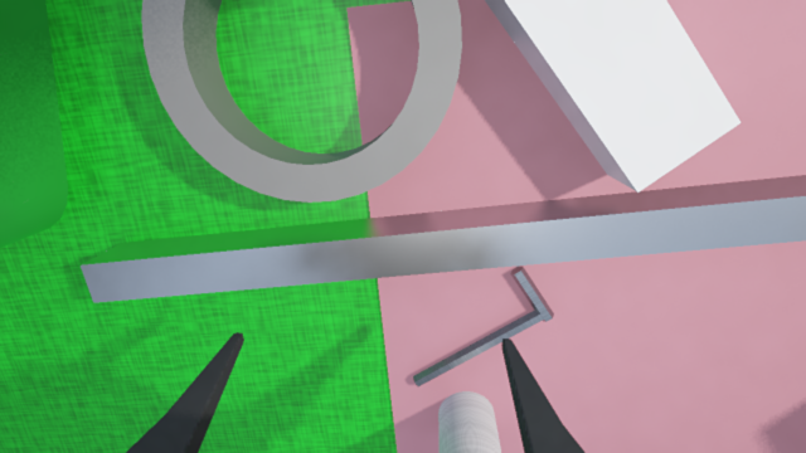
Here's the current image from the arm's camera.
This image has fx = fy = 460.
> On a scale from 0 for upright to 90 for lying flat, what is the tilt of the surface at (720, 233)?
90 degrees
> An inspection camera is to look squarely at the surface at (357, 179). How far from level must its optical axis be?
90 degrees
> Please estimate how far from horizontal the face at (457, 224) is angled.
88 degrees
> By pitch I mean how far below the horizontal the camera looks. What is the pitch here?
72 degrees
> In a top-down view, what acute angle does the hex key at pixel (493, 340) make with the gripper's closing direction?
35 degrees
